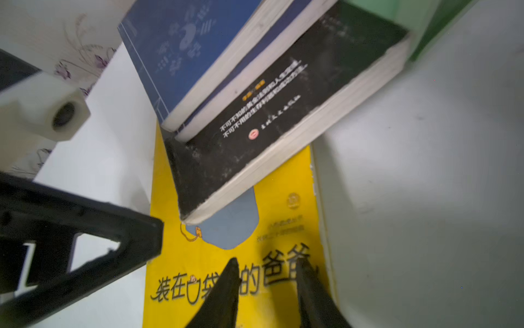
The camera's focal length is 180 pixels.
**Question:** Seen from my wrist camera, is the yellow cartoon book above or below my line, and how far?
**Answer:** up 0.6 centimetres

**Question:** Quick check: fingertips to the yellow cartoon book, along the approach axis, how far?
**Answer:** 1.8 centimetres

